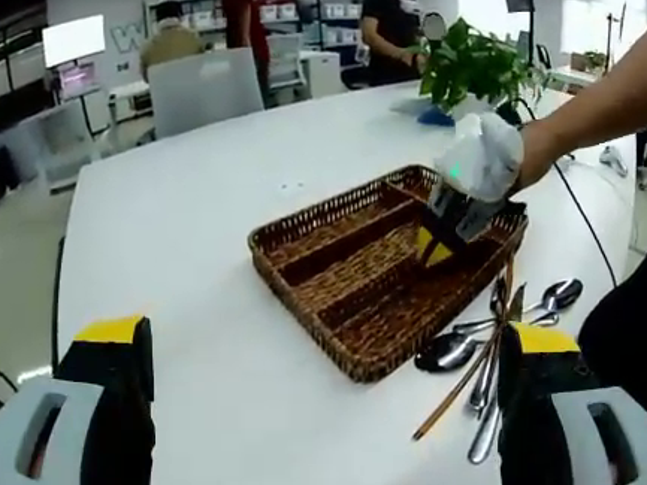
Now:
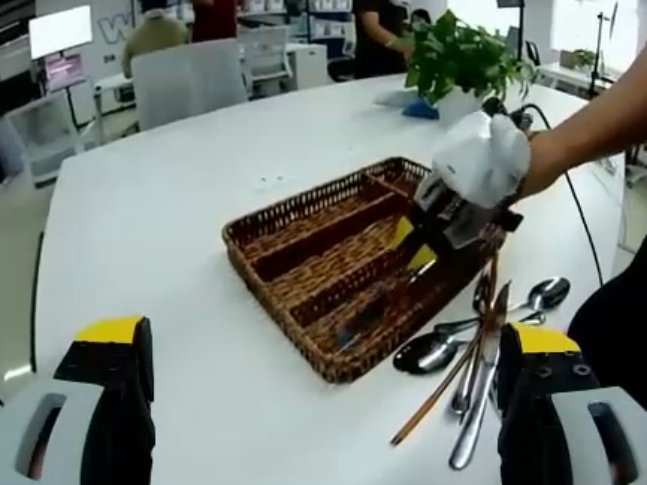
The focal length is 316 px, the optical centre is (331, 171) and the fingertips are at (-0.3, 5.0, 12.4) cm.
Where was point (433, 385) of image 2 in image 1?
[452, 382]
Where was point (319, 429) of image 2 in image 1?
[344, 426]
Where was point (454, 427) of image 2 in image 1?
[473, 422]
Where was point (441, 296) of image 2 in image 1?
[462, 298]
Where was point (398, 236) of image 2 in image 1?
[419, 242]
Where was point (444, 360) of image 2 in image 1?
[463, 359]
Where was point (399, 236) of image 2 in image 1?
[421, 242]
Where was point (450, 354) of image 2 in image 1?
[469, 353]
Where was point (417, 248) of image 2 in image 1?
[433, 249]
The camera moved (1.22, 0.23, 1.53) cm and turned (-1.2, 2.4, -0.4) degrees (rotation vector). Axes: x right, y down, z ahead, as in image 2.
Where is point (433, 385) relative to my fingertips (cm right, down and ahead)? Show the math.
In image 1: (452, 382)
Lens distortion: too large to triangulate
Depth ≈ 24.1 cm
Right of the camera ≈ 9.8 cm
Down from the camera ≈ 20.5 cm
Offset = (right, down, depth) − fingertips = (9.8, 20.5, 24.1) − (-0.3, 5.0, 12.4) = (10.1, 15.5, 11.7) cm
Would closing now pinch that exact spot? no
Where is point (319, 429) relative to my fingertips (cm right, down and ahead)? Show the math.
In image 1: (344, 426)
Lens distortion: noticeable, but triangulation still works here
With the camera's turn undone = (344, 426) rotated by (1.2, -2.4, 0.4) degrees = (329, 415)
Disparity in y = 415 − 429 = -14 px
Pixels from centre = 415 − 171 = 244 px
Depth = (focal length × move down − pixels from centre × move ahead) ÷ disparity = (316 × 0.23 − 244 × 1.53) ÷ (-14) = (72.68 − 373.32) ÷ (-14) = -300.64 ÷ (-14) = 21.5 cm
Right of the camera ≈ -1.1 cm
Down from the camera ≈ 23.3 cm
Offset = (right, down, depth) − fingertips = (-1.1, 23.3, 21.5) − (-0.3, 5.0, 12.4) = (-0.8, 18.3, 9.1) cm
Would closing now pinch that exact spot? no
